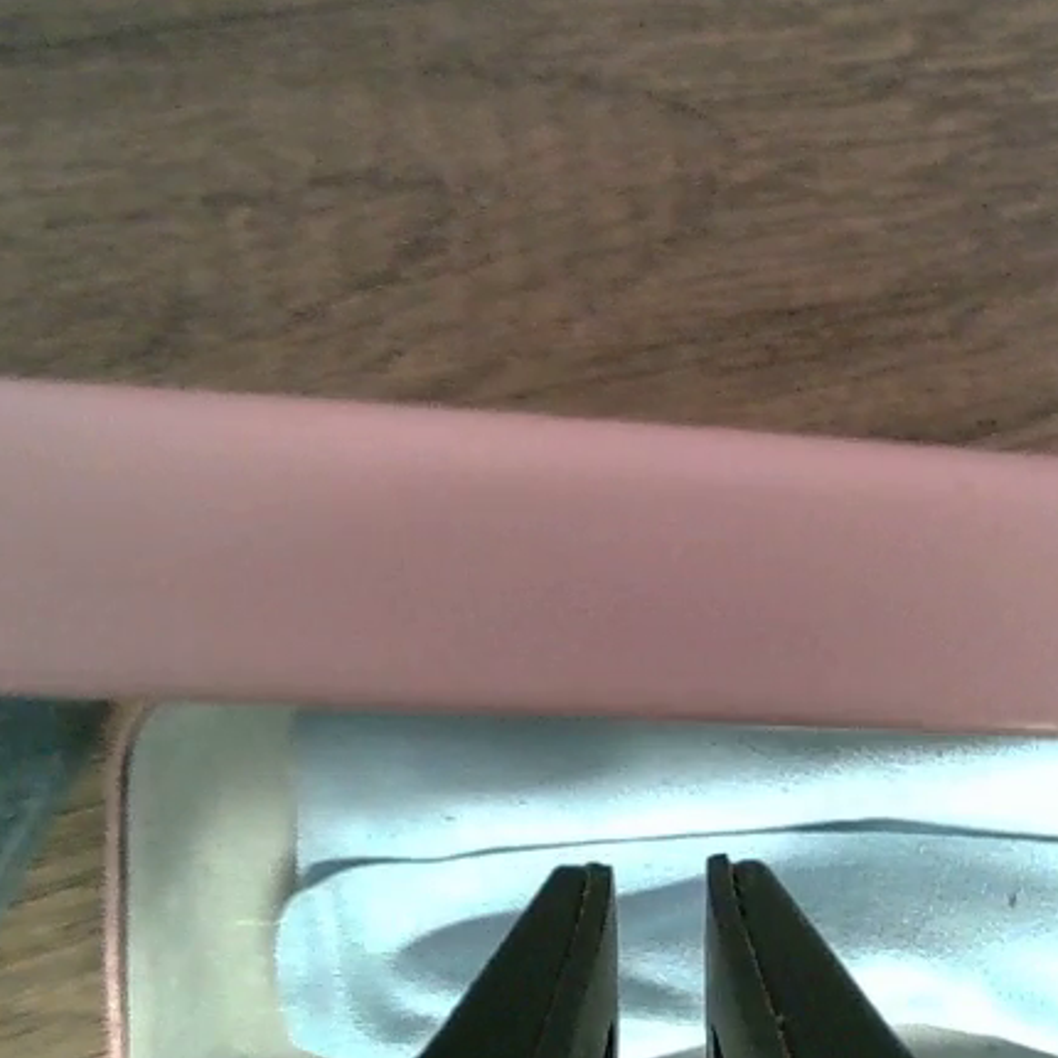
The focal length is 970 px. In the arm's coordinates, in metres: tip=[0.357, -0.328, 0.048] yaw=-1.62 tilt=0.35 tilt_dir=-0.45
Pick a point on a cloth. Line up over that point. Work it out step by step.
Cloth: pixel (1054, 896)
Where the gripper would land: (631, 812)
Offset right in the picture ~ 0.056 m
Offset up in the picture ~ -0.013 m
Picture right, in the arm's axes = (cos(yaw), sin(yaw)) = (cos(-1.62), sin(-1.62)) = (-0.049, -0.999)
Picture up, in the arm's axes = (-sin(yaw), cos(yaw)) = (0.999, -0.049)
Move = offset right * picture right + offset up * picture up = 0.056 * (-0.049, -0.999) + (-0.013) * (0.999, -0.049) = (-0.016, -0.055) m
Goal = tip + move = (0.357, -0.328) + (-0.016, -0.055) = (0.341, -0.383) m
Length of the move = sqrt((-0.016)**2 + (-0.055)**2) = 0.057 m
Already lined up (within 0.02 m)? 0.057 >= 0.02, so no
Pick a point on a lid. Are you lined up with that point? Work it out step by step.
Lid: pixel (70, 540)
Where the gripper would land: (631, 812)
Offset right in the picture ~ -0.038 m
Offset up in the picture ~ 0.041 m
Picture right, in the arm's axes = (cos(yaw), sin(yaw)) = (cos(-1.62), sin(-1.62)) = (-0.049, -0.999)
Picture up, in the arm's axes = (-sin(yaw), cos(yaw)) = (0.999, -0.049)
Move = offset right * picture right + offset up * picture up = -0.038 * (-0.049, -0.999) + 0.041 * (0.999, -0.049) = (0.043, 0.036) m
Goal = tip + move = (0.357, -0.328) + (0.043, 0.036) = (0.400, -0.292) m
Length of the move = sqrt(0.043**2 + 0.036**2) = 0.056 m
Lined up (within 0.02 m)? 0.056 >= 0.02, so no
